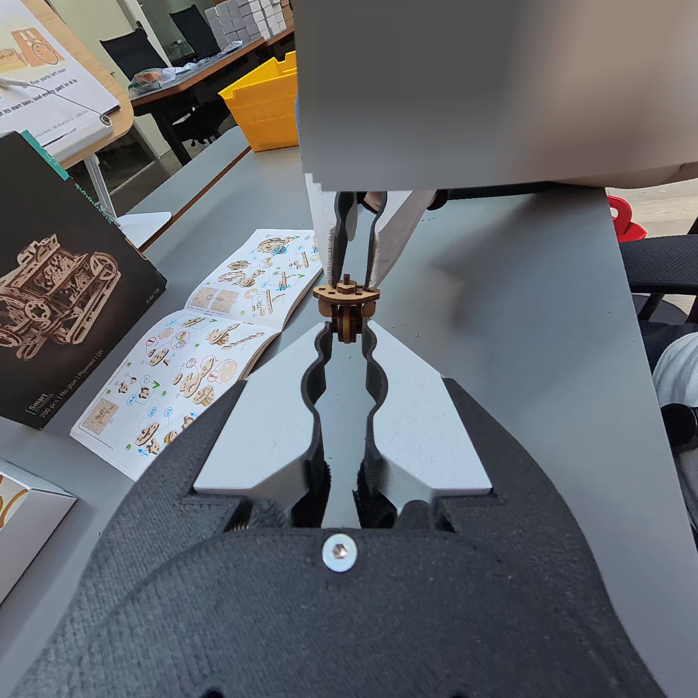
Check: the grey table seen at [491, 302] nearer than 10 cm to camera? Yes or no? No
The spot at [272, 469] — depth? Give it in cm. It's 6.8 cm away.
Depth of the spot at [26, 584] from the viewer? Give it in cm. 18.9 cm or so.
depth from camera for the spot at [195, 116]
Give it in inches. Looks like 94.2 in.
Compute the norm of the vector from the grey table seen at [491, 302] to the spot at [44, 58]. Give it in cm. Close to 59.6 cm.
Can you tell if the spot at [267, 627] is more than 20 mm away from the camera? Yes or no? Yes
